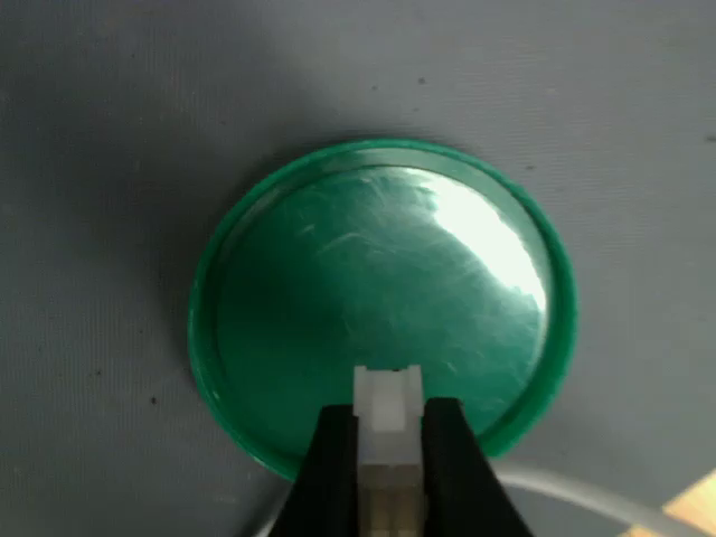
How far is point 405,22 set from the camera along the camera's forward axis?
0.452 feet

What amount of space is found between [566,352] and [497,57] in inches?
2.72

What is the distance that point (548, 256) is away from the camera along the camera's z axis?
154mm

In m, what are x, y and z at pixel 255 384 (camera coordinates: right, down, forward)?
(-0.024, 0.027, 0.160)

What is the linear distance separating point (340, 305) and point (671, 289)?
7.8 cm

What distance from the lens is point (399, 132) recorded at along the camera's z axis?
14.5cm

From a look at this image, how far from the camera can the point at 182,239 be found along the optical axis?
15.0cm

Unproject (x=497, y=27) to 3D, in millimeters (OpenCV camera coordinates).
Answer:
(28, -49, 139)

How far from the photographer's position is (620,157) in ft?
0.49

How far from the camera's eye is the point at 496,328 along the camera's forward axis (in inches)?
6.22

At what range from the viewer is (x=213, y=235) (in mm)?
148

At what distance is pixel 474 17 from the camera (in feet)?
0.45

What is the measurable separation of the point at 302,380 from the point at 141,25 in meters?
0.08

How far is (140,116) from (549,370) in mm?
108

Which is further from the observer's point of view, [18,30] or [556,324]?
[556,324]

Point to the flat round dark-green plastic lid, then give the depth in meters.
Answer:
(380, 303), 0.155 meters

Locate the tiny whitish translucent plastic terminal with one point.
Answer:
[388,406]

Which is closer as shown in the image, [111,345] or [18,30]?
[18,30]
